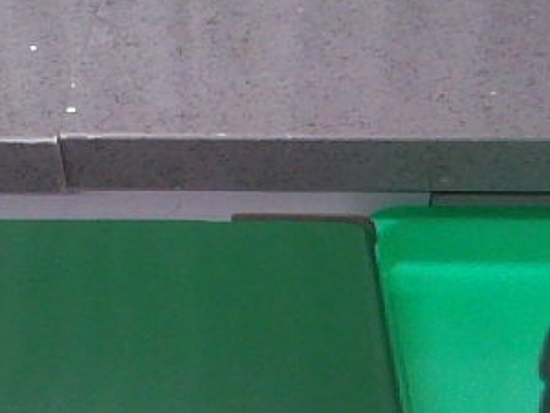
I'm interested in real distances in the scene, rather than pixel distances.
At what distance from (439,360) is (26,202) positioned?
0.852 ft

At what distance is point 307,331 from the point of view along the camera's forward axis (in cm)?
43.7

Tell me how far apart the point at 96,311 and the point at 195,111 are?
0.501ft

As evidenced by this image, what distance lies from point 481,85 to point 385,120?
0.243 ft

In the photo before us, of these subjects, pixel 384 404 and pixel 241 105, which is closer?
pixel 384 404

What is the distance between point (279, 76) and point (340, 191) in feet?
0.29

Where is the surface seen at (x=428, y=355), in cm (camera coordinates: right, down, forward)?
(8.6, 8.4, 52.1)

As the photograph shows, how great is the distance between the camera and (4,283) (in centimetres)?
45.4

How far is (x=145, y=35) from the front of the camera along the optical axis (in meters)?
0.62

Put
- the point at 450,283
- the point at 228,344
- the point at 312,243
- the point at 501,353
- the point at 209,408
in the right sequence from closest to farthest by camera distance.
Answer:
the point at 209,408
the point at 228,344
the point at 312,243
the point at 501,353
the point at 450,283

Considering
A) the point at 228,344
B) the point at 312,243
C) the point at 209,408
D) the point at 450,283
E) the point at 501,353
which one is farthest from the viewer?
the point at 450,283

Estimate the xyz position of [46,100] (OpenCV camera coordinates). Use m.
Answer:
(-0.141, -0.066, 0.547)

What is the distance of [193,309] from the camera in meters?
0.45

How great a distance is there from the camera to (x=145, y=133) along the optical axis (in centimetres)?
52.3

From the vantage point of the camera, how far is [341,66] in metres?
0.59

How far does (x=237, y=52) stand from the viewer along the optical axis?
0.60 m

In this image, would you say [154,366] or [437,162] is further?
[437,162]

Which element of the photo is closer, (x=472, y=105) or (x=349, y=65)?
(x=472, y=105)

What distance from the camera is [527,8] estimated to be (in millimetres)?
657

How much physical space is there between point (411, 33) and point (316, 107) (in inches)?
4.64

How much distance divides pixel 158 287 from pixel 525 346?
21.7 cm

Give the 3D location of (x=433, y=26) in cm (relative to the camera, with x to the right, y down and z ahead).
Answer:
(10.9, -12.4, 63.2)

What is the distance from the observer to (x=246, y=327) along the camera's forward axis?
1.437ft
